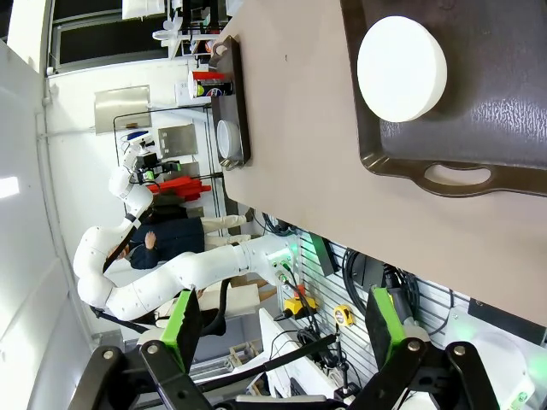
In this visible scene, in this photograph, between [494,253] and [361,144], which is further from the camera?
[361,144]

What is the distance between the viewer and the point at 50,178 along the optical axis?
299.5 cm

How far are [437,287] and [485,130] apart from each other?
1.148 feet

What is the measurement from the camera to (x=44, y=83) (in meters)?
2.747

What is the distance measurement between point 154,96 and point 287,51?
340.1 cm

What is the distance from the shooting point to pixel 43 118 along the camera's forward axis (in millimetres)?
2785

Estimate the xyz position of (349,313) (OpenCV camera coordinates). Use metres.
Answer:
(0.192, 0.270, 0.782)

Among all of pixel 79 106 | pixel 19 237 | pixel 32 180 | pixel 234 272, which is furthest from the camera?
pixel 79 106

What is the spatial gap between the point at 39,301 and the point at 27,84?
88.62 inches

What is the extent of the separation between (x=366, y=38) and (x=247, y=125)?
1.806ft

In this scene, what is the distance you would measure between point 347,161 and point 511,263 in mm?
287

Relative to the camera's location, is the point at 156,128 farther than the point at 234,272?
Yes

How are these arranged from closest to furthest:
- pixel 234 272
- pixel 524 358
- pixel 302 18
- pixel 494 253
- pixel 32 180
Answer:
pixel 494 253 → pixel 524 358 → pixel 302 18 → pixel 234 272 → pixel 32 180

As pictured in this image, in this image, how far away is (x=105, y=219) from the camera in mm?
3409

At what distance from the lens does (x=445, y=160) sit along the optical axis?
0.302 meters

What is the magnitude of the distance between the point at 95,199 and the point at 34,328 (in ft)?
5.751

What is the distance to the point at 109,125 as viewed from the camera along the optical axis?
127.81 inches

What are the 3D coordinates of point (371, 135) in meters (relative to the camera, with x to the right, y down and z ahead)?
(0.123, -0.101, 0.389)

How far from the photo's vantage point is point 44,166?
109.15 inches

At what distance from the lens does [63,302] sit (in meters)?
2.843

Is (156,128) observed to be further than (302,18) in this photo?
Yes

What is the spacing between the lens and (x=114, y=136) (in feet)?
10.799

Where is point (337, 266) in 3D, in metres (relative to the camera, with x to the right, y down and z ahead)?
(0.158, 0.147, 0.807)
